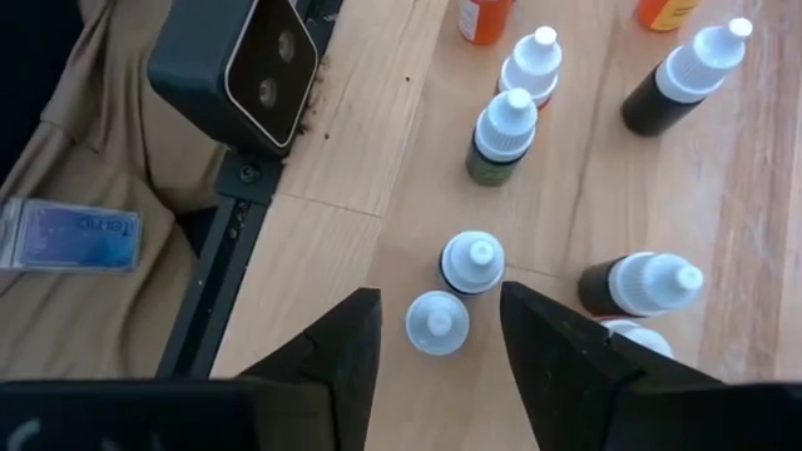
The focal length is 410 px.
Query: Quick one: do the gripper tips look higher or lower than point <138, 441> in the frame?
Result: higher
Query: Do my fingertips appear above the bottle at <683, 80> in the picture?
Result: no
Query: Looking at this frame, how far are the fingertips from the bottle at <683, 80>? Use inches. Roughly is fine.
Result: 4 inches
